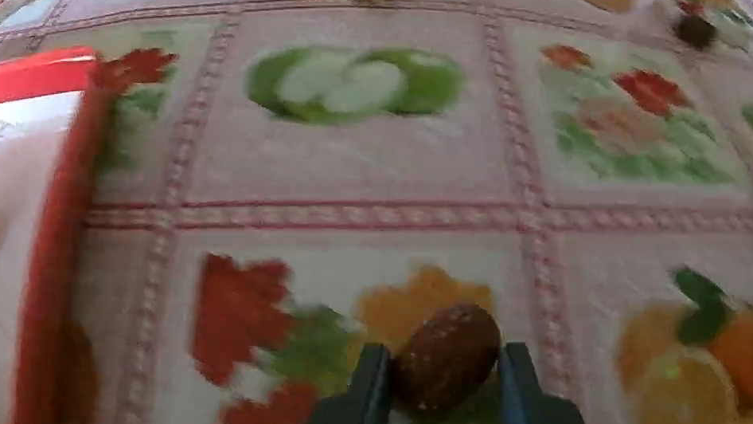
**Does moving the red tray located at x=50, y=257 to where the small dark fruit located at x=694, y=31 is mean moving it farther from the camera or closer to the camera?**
farther

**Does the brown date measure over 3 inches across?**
no

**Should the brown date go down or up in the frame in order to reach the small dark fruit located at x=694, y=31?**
up

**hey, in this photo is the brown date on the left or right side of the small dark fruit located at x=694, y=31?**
left

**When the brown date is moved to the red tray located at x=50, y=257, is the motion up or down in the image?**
up

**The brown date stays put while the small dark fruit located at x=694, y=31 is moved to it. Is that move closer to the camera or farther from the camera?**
closer

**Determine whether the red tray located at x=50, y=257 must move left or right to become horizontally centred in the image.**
right

